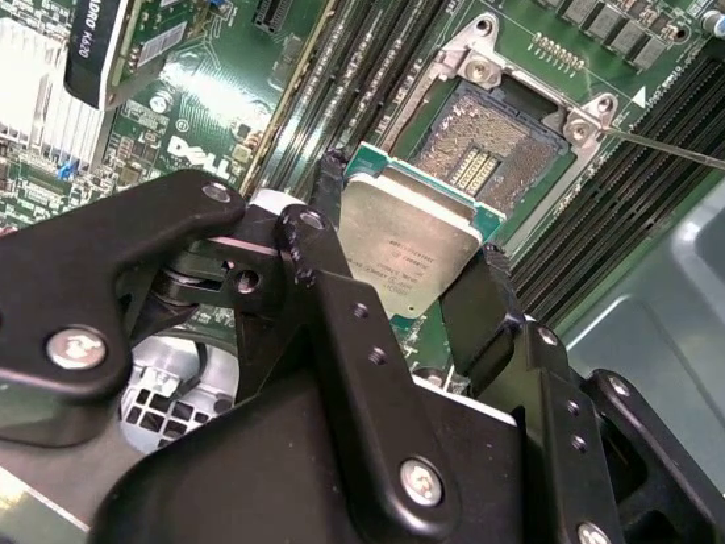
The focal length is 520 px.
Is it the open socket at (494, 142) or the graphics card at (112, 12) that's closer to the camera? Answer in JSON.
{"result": "graphics card"}
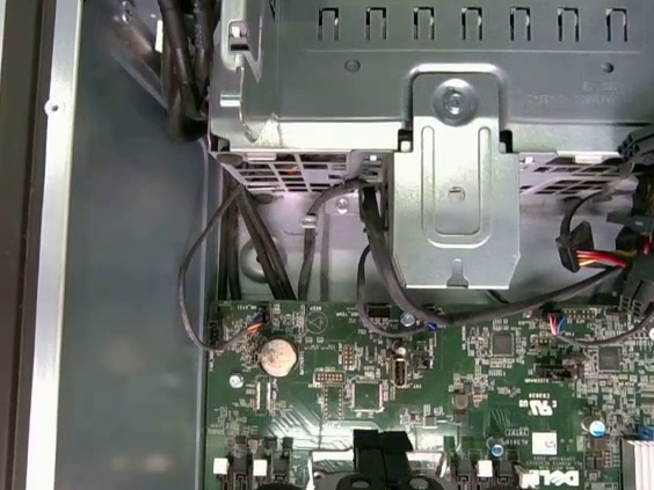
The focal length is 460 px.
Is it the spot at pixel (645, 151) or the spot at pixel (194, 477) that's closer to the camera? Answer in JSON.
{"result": "spot at pixel (645, 151)"}
